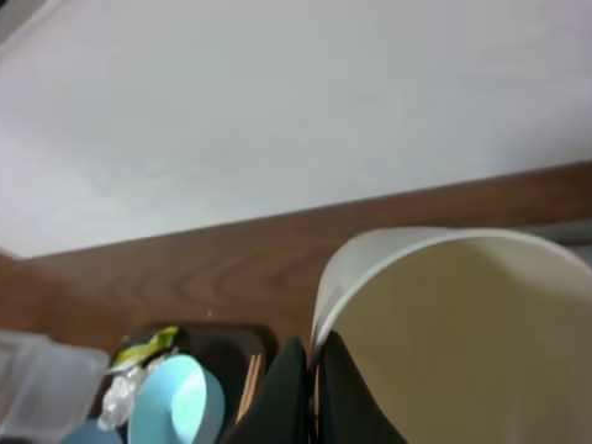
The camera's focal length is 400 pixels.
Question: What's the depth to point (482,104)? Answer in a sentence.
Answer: The estimated depth of point (482,104) from the camera is 349 millimeters.

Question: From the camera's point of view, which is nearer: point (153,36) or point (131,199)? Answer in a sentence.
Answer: Comparing how far point (153,36) and point (131,199) are from the camera, the nearer is point (153,36).

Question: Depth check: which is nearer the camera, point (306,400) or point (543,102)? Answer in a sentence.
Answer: Of point (543,102) and point (306,400), the one nearer the lens is point (306,400).

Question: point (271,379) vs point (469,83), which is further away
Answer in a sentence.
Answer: Of point (271,379) and point (469,83), the one farther from the camera is point (469,83).

